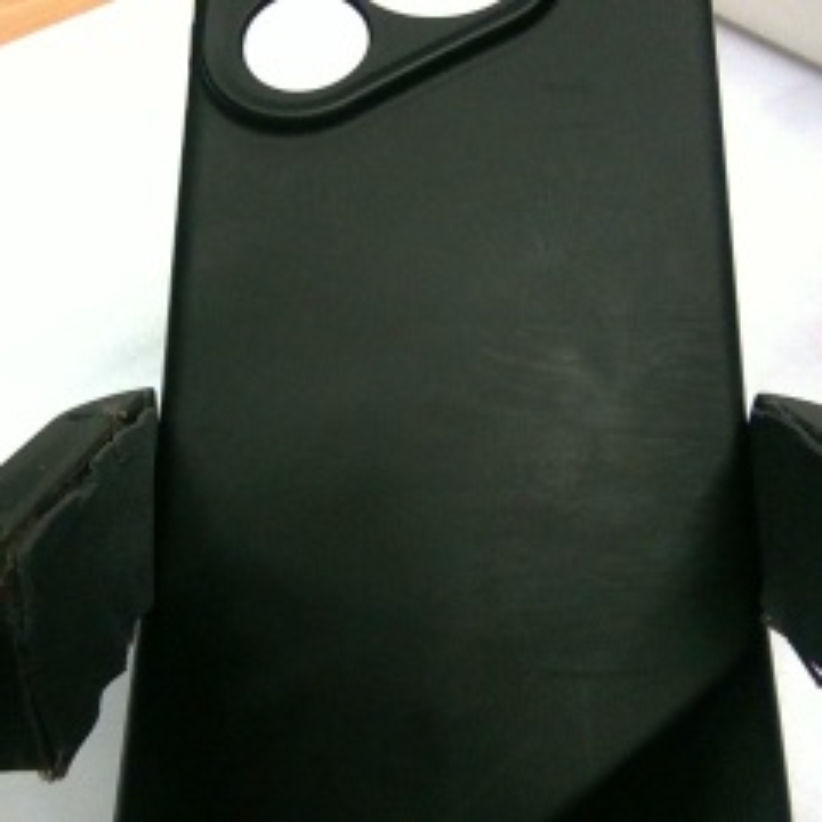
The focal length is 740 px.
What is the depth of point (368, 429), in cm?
9.8
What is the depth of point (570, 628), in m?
0.091
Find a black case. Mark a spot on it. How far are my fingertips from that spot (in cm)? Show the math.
Where the fingertips would meet: at (448, 454), depth ≈ 11.2 cm
Black case: at (453, 631), depth ≈ 9.2 cm
Ahead = object depth - fingertip depth = 9.2 - 11.2 = -2.0 cm
Right of the fingertips ≈ -0.1 cm
Down from the fingertips ≈ 2.1 cm
Distance = √(ahead² + right² + down²) = √((-2.0)² + (-0.1)² + 2.1²) = 2.9 cm
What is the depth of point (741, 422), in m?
0.097
